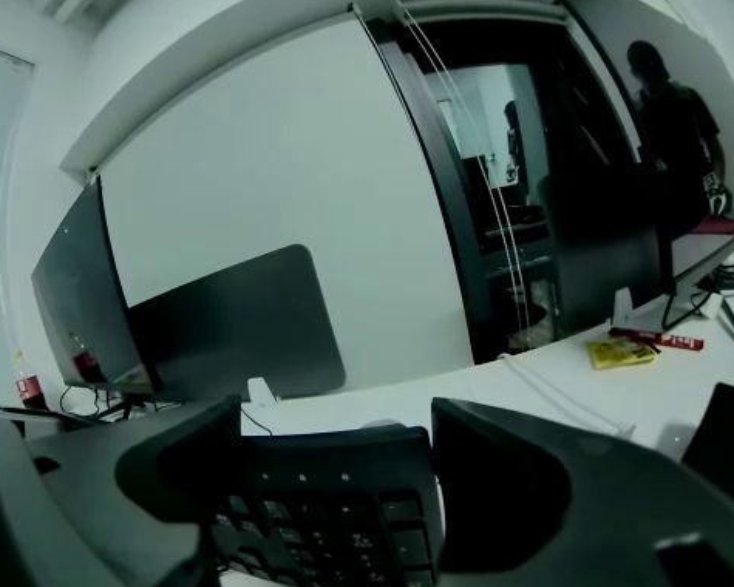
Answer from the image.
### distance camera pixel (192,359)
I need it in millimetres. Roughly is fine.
Approximately 374 mm

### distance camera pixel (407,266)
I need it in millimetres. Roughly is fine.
Approximately 535 mm

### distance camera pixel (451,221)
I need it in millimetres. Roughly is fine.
Approximately 587 mm

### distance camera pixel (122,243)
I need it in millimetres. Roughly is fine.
Approximately 574 mm

